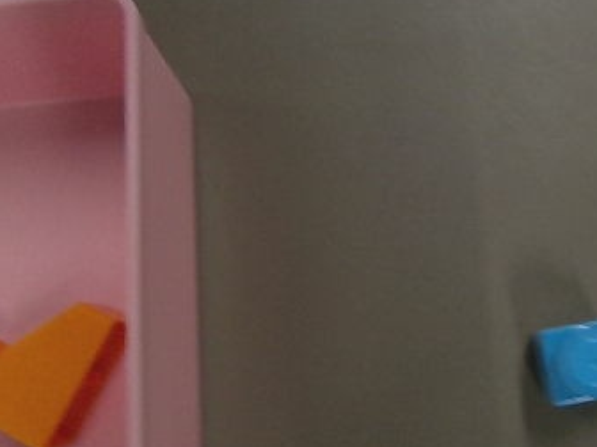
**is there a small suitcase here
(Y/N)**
N

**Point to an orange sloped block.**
(41, 376)

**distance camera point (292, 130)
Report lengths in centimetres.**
Approximately 40.0 cm

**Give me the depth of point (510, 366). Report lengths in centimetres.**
Approximately 36.7 cm

